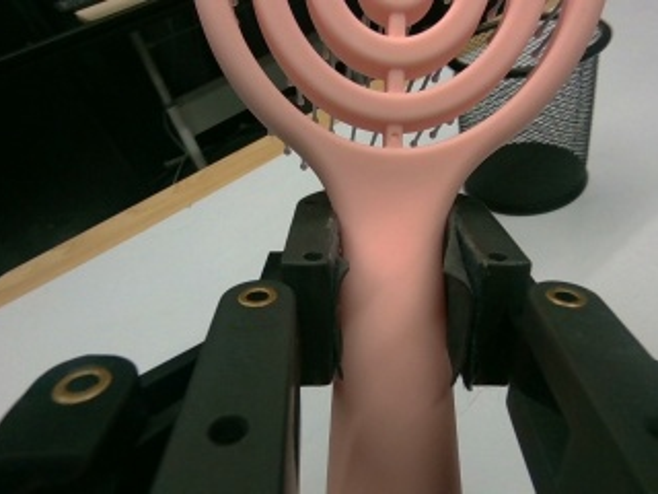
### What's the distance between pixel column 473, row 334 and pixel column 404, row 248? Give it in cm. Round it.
2 centimeters

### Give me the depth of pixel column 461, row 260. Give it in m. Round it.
0.09 meters

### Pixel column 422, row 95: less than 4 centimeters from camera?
No

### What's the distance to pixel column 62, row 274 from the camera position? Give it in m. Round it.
0.42 meters

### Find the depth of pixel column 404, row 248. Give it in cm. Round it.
9 centimeters

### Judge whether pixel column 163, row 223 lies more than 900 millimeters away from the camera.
No

